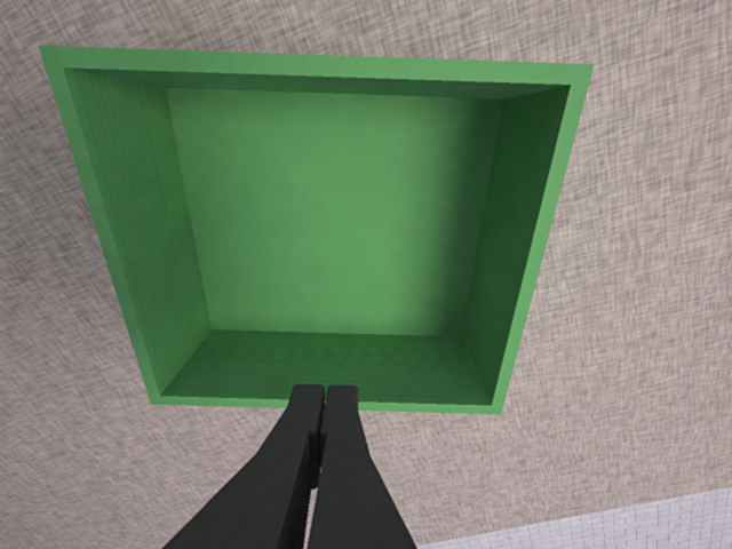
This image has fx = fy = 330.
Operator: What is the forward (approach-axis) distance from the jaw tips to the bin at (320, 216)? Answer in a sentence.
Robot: The approach depth from the fingertips to the bin at (320, 216) is about 12.4 cm.
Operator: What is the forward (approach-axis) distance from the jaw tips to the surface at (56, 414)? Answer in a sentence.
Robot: The approach depth from the fingertips to the surface at (56, 414) is about 13.9 cm.
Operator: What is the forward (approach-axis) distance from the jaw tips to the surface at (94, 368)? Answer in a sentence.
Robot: The approach depth from the fingertips to the surface at (94, 368) is about 13.5 cm.
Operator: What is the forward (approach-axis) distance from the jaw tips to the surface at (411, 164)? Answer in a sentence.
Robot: The approach depth from the fingertips to the surface at (411, 164) is about 12.2 cm.
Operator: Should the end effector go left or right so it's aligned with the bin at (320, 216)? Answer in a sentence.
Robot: Relative to the gripper, the bin at (320, 216) is on the left.
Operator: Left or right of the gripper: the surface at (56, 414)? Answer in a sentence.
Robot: For alignment with the surface at (56, 414), the direction of travel is left.
